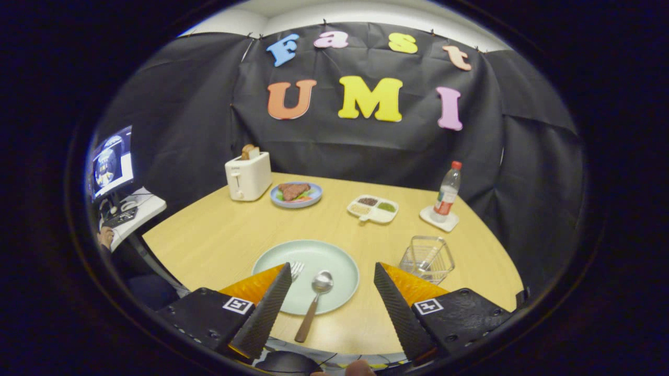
Prompt: At what distance from the camera does pixel column 435, row 212 appear? No need to be exact.
Response: ~499 mm

Prompt: please estimate depth for pixel column 448, row 195
No need to be exact.
Response: ~448 mm

Prompt: Estimate depth: pixel column 450, row 164. No need to be exact.
Response: ~835 mm

